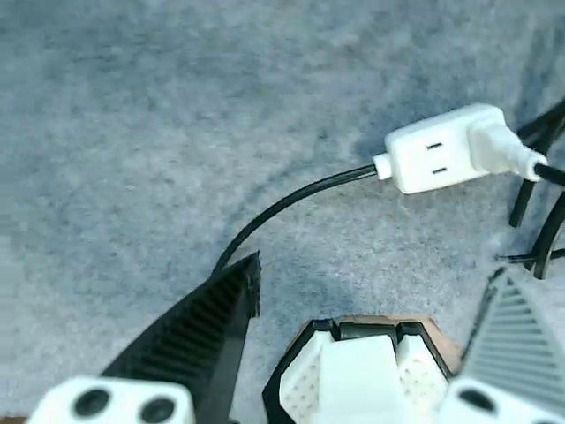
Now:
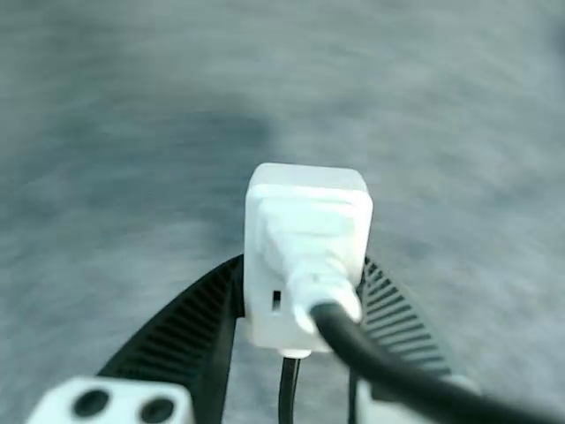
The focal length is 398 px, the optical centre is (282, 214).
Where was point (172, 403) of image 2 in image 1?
on the gripper
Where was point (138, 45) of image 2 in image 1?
out of view
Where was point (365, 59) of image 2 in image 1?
out of view
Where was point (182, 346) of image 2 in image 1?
on the gripper
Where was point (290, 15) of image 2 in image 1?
out of view
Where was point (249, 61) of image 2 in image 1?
out of view
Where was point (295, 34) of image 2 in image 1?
out of view
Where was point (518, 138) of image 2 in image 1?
out of view
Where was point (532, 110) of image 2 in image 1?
out of view
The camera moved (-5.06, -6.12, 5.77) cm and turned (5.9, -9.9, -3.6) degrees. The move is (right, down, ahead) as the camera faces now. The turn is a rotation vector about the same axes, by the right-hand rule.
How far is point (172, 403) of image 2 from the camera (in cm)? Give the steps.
In image 1: it moves with the camera, so can't triangulate
Depth ≈ 7.3 cm
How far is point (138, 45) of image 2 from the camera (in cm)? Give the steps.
In image 1: out of view, so can't triangulate
Depth ≈ 18.7 cm
